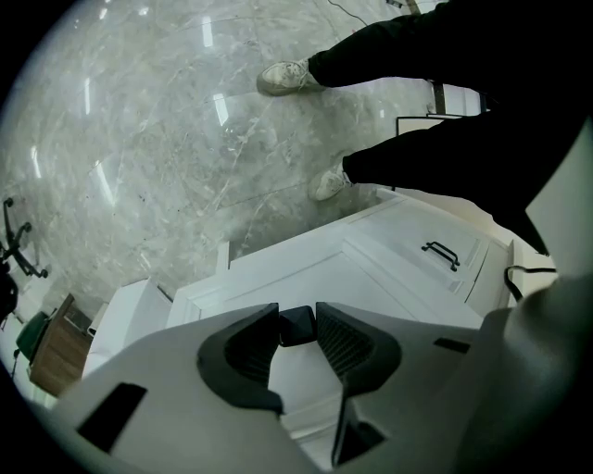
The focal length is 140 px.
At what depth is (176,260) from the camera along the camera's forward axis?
21.27 inches

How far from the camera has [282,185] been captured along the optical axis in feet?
1.91

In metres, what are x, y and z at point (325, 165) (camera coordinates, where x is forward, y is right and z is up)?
(0.606, 0.137, 0.333)

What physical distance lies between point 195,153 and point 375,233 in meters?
0.71

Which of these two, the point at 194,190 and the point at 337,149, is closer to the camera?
the point at 194,190

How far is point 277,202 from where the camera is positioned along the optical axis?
609 mm

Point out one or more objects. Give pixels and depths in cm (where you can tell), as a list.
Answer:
- black bar handle (441, 254)
- small dark knob (297, 322): 8.1 cm

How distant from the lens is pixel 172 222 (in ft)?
1.53

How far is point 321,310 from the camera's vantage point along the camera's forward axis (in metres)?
0.08

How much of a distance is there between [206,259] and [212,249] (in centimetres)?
6.7

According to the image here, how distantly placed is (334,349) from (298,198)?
24.49 inches

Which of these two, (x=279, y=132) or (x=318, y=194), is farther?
(x=318, y=194)

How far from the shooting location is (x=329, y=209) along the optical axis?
73.2 centimetres

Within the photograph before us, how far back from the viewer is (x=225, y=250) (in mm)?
548

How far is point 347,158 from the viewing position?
1.657 feet

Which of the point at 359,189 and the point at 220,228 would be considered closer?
the point at 220,228

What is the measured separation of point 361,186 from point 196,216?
2.786 ft

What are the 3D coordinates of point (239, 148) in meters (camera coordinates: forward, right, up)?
(0.450, -0.211, 0.327)
